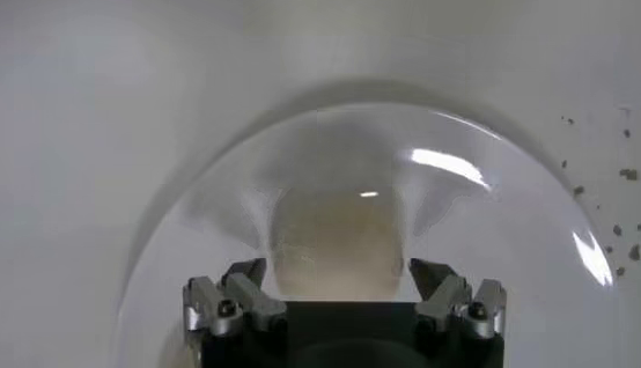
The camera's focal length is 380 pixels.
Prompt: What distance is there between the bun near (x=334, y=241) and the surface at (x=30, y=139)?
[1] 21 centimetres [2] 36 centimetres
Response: [1]

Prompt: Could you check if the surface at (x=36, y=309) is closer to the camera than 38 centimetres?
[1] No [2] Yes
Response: [2]

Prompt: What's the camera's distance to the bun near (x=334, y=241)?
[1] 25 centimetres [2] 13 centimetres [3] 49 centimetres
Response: [1]

